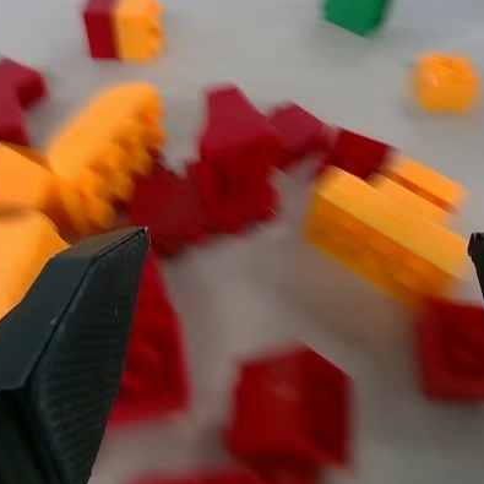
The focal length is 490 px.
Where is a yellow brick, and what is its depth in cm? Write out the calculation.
Pixel: (137, 11)
Edge pixels: (114, 26), (160, 23)
Size in the image = √((160 - 114)² + (26 - 23)²) = 46 px
Actual size ≈ 2.6 cm
Distance from the camera = focal length × actual size / size in the image = 490 × 2.6 / 46 = 27.7 cm
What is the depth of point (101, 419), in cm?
7.5
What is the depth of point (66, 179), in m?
0.167
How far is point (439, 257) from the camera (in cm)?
16.8
